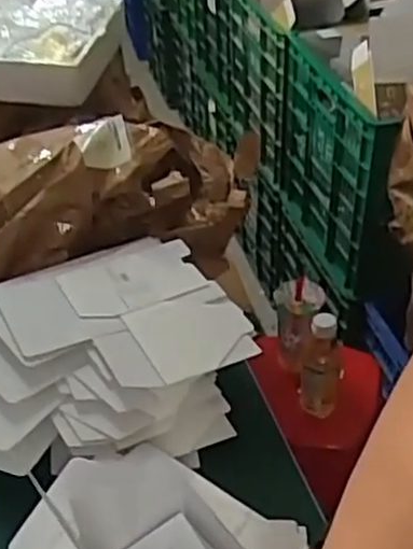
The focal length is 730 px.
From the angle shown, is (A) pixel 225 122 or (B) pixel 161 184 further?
(A) pixel 225 122

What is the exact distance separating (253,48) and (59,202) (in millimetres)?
1116

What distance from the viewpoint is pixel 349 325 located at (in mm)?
1674

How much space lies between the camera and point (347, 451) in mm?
1290

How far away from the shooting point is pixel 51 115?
4.648 ft

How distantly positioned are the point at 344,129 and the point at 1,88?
0.660 metres

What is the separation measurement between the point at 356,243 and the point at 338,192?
0.544 feet

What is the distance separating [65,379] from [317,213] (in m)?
1.046

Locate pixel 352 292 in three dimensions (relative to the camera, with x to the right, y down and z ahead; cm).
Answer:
(31.7, 4.3, 163.2)

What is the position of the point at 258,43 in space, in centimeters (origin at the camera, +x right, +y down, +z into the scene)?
(12.8, -57.1, 197.3)

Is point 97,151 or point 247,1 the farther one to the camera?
point 247,1

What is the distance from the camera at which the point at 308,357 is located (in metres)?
1.317

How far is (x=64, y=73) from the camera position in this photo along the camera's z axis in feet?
4.483

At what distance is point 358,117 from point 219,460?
82.0 centimetres

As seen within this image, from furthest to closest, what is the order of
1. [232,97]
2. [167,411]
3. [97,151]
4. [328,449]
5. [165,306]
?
[232,97]
[328,449]
[97,151]
[165,306]
[167,411]

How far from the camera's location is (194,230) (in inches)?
45.18

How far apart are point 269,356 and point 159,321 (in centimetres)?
55.6

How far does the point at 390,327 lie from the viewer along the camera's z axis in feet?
5.199

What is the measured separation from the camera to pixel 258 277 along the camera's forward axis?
234.8 centimetres

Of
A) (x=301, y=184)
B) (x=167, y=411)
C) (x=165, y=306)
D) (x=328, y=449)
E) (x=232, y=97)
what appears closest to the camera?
(x=167, y=411)

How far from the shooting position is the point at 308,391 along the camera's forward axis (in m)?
1.360

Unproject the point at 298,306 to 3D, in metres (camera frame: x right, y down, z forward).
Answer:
(0.161, 0.059, 1.308)

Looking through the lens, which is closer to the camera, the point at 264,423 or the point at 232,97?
the point at 264,423
